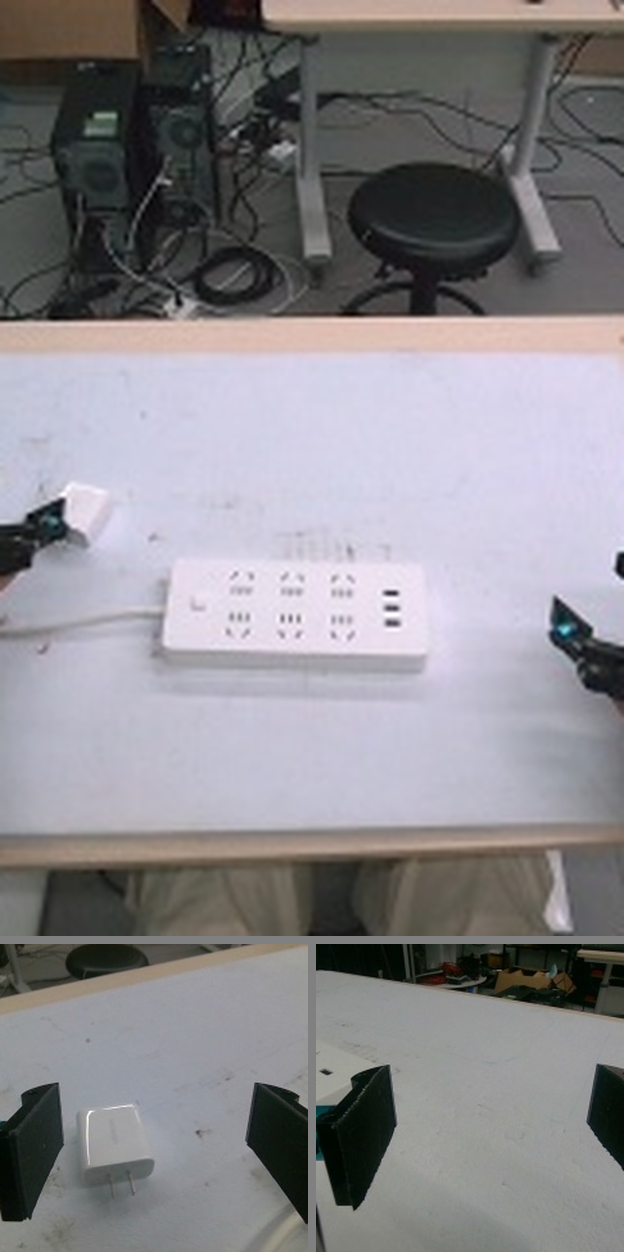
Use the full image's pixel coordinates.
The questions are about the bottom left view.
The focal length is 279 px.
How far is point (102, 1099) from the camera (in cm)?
24.2
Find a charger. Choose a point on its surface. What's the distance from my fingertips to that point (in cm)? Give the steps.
Where the fingertips would meet: at (156, 1113), depth ≈ 11.2 cm
Charger: at (115, 1142), depth ≈ 18.2 cm
Ahead = object depth - fingertip depth = 18.2 - 11.2 = 7.0 cm
Right of the fingertips ≈ -2.1 cm
Down from the fingertips ≈ 2.3 cm
Distance = √(ahead² + right² + down²) = √(7.0² + (-2.1)² + 2.3²) = 7.7 cm
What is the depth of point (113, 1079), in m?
0.260
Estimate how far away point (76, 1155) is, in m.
0.205
